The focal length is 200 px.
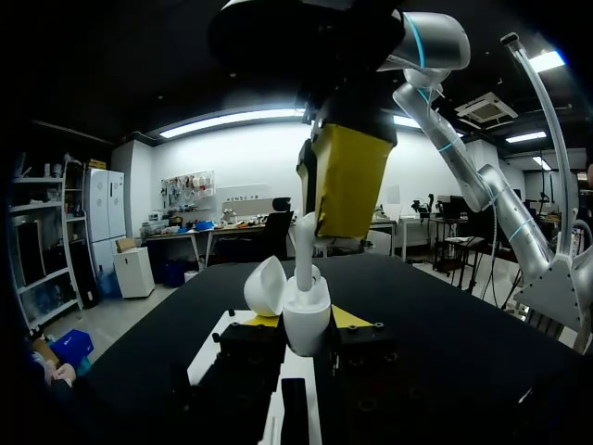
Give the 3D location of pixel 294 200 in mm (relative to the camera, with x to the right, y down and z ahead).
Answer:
(-253, -517, 3056)

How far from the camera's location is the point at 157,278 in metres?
2.244

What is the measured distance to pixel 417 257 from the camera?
313.7 centimetres

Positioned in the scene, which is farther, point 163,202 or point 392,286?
point 163,202

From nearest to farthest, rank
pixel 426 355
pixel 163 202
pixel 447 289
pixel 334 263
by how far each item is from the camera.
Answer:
pixel 426 355 < pixel 447 289 < pixel 334 263 < pixel 163 202

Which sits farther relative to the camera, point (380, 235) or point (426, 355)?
point (380, 235)

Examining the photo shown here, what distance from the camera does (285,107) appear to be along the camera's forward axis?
2.413m

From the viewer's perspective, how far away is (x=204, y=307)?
35.2 centimetres

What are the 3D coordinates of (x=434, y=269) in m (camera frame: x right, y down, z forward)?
(1.837, 0.531, 2.454)

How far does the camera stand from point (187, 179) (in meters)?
2.853

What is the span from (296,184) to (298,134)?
88.5 centimetres

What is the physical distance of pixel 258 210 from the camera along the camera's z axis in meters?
2.988

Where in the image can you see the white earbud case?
(306, 326)

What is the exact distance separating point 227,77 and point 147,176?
2.337 metres

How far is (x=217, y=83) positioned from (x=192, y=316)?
3306 millimetres

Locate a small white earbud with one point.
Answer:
[304,253]

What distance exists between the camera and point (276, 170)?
3000 millimetres

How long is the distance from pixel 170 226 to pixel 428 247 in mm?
4751

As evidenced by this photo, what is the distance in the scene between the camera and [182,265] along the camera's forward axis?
2352 mm
